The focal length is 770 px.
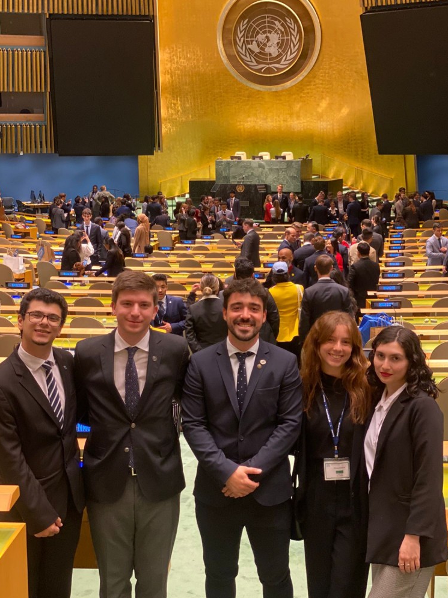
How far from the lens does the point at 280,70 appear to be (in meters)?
26.7

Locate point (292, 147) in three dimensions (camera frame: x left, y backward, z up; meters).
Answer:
(-2.46, -27.63, 5.45)

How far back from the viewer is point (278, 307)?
6.95m

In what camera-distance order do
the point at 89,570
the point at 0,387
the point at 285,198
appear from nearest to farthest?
the point at 0,387 < the point at 89,570 < the point at 285,198

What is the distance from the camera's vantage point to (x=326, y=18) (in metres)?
26.0

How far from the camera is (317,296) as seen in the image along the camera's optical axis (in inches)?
252

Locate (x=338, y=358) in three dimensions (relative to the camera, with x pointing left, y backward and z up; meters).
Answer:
(-0.44, -2.96, -0.23)

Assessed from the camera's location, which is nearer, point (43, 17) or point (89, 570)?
point (89, 570)

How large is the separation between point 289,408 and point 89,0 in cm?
2129

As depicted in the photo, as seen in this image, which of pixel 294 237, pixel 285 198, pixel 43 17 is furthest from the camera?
pixel 43 17

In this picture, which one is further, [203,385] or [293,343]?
[293,343]

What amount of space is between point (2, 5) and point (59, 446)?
22.5 metres

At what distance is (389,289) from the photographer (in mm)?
9243

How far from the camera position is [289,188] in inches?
926

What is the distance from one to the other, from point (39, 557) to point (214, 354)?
105cm

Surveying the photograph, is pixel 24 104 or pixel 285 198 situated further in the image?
pixel 24 104

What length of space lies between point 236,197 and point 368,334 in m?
16.5

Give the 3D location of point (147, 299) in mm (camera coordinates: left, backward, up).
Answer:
(303, -3063, -1)

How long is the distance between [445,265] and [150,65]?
1249 centimetres

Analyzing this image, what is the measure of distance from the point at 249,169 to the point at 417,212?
6.01 m

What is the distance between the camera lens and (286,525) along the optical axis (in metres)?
3.04

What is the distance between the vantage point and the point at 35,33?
26.1 metres

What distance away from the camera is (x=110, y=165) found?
1051 inches
